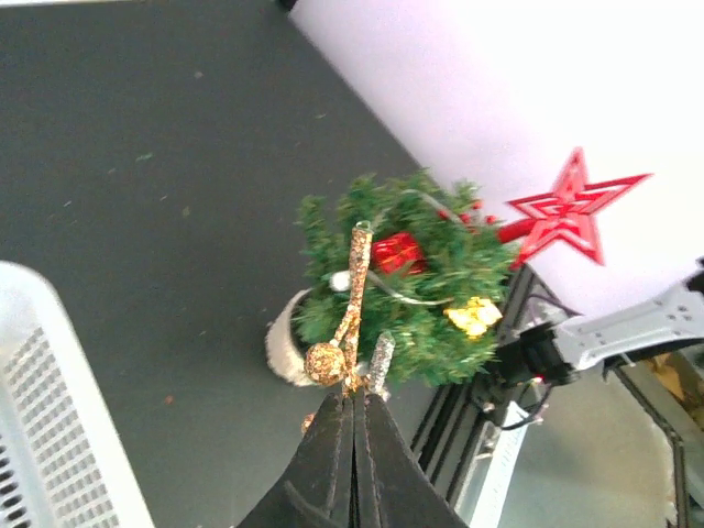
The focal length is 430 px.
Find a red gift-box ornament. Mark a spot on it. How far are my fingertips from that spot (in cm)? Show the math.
Where the fingertips would meet: at (356, 417), depth: about 9.6 cm
Red gift-box ornament: at (394, 252), depth: about 33.1 cm
Forward = object depth - fingertip depth = 33.1 - 9.6 = 23.5 cm
Right of the fingertips: about 3.0 cm
Down from the fingertips: about -4.5 cm
Total distance = sqrt(forward^2 + right^2 + down^2) = sqrt(23.5^2 + 3.0^2 + (-4.5)^2) = 24.1 cm
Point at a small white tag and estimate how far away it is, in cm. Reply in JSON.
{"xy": [495, 490], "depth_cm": 58.6}
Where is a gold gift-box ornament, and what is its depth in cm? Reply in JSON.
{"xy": [480, 314], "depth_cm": 34.1}
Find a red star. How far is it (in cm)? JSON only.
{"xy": [563, 211], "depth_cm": 27.2}
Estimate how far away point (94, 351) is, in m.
0.387
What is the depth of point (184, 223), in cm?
50.0
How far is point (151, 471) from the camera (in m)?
0.371
